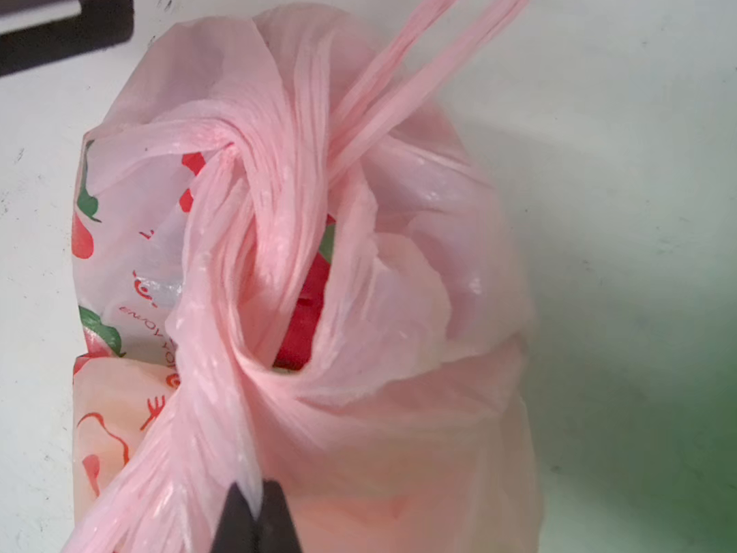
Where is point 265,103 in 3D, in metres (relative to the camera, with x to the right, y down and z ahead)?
(-0.026, -0.040, 0.110)

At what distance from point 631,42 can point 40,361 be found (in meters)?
0.41

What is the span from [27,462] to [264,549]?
0.25 m

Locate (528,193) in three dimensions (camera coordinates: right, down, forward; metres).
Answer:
(0.085, -0.045, 0.285)

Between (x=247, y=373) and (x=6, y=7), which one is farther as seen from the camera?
(x=247, y=373)

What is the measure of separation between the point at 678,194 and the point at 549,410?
0.424 feet

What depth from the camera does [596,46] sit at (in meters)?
0.31

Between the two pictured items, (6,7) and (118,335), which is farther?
(118,335)

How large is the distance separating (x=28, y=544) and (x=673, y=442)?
323mm

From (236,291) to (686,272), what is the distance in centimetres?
25.1

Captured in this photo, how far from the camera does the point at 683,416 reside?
0.25 metres

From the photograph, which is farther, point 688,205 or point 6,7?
point 688,205

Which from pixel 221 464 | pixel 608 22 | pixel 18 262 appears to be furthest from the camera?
pixel 608 22

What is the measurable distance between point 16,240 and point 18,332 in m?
0.06

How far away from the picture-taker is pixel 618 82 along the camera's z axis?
0.30 m

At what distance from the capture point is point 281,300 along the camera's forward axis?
0.333 ft

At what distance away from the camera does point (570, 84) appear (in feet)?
1.00

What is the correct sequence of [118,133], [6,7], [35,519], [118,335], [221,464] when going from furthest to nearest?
1. [35,519]
2. [118,335]
3. [118,133]
4. [221,464]
5. [6,7]

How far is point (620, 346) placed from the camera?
261 mm

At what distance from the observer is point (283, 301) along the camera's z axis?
4.00 inches

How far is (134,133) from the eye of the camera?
0.398 ft

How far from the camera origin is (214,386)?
0.296 feet

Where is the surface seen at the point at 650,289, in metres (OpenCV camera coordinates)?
(0.133, 0.004, 0.270)
